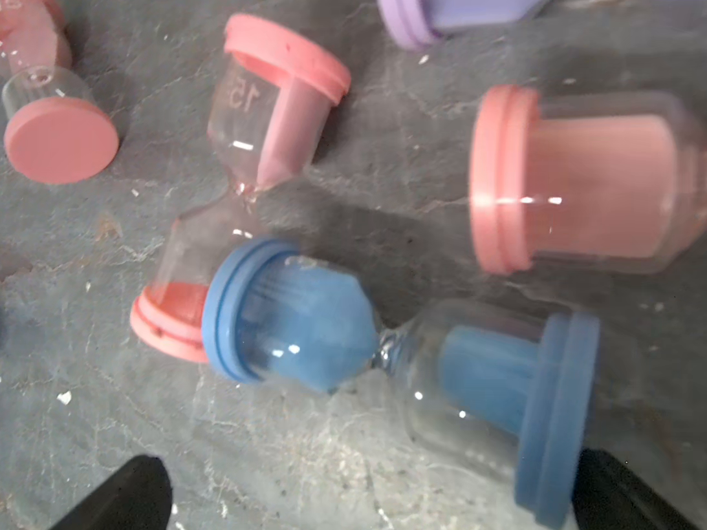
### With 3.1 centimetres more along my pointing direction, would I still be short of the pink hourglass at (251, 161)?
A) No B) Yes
B

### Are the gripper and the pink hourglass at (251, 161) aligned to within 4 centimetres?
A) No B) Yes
A

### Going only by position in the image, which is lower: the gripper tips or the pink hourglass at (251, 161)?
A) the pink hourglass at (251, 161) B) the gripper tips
B

